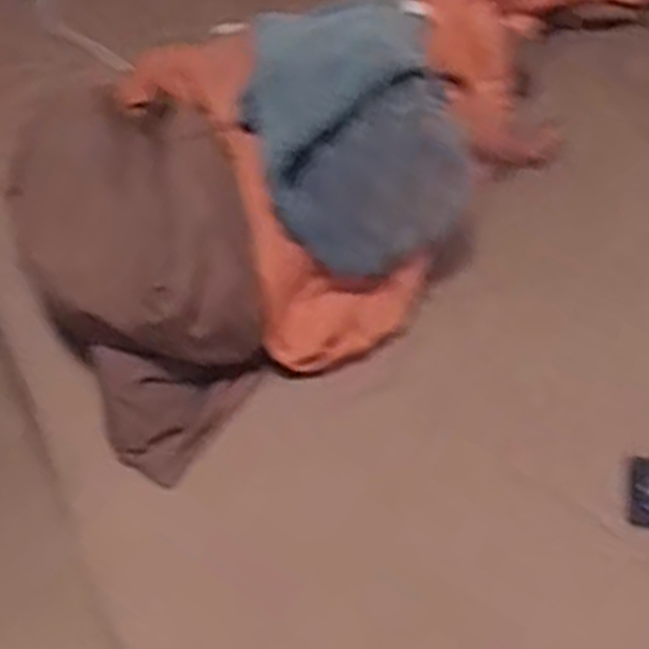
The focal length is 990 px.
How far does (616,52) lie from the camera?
1.316 metres

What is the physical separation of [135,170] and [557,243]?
476 mm

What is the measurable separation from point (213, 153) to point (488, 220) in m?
0.313

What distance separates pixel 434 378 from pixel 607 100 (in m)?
0.460

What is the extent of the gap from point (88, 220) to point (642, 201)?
2.112 ft

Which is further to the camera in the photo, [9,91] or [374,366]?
[9,91]

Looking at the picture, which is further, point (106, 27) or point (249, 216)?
point (106, 27)

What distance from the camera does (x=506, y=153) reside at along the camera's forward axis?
1176 mm

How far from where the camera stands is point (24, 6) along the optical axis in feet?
4.703

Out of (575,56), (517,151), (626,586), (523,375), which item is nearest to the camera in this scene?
(626,586)

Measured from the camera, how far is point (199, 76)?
1215mm

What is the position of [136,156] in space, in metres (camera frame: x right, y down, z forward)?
(-0.208, -0.186, 1.110)

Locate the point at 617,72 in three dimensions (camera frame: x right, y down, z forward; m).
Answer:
(0.371, -0.317, 1.292)

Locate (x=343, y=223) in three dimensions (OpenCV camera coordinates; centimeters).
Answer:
(2.0, -10.5, 104.4)

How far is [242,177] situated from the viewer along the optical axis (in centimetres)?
102.7

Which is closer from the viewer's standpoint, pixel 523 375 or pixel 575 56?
pixel 523 375

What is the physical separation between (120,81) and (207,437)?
0.492 m

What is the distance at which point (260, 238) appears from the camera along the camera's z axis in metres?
1.015

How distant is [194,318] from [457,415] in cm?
29.3

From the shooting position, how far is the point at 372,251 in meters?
1.063

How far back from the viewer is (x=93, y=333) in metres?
1.030

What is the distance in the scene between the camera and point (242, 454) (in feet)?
3.279

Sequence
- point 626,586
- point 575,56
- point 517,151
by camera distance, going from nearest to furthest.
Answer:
point 626,586
point 517,151
point 575,56
